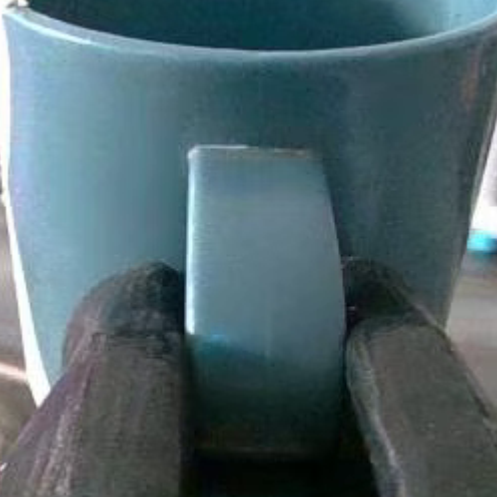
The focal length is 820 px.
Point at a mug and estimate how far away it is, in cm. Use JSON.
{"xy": [247, 105], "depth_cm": 8.5}
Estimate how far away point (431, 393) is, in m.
0.066
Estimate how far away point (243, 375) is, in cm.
7.1
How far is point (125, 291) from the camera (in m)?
0.084
